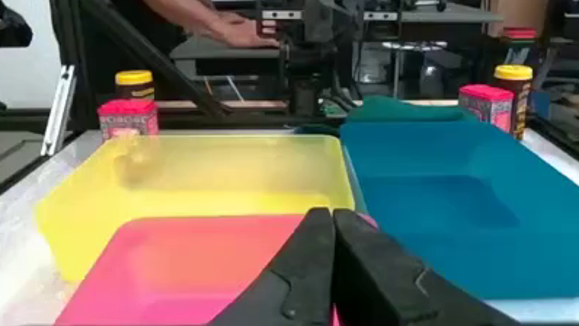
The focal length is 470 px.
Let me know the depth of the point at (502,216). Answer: 48.6 centimetres
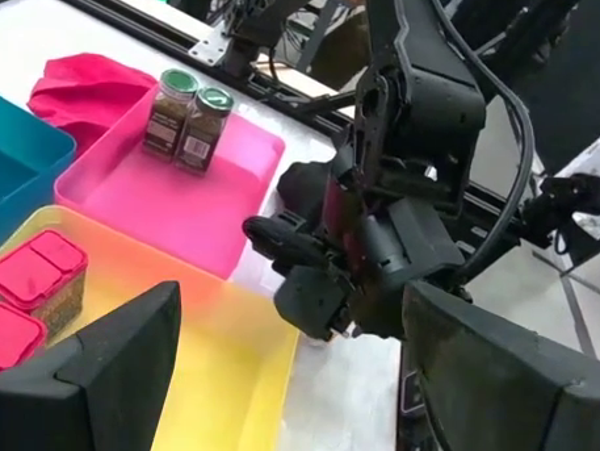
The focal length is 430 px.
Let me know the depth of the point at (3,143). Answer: 43.9 centimetres
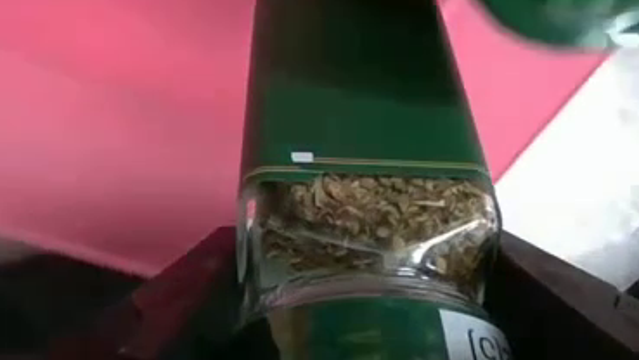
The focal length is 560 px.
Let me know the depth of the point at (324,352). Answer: 7.2 centimetres
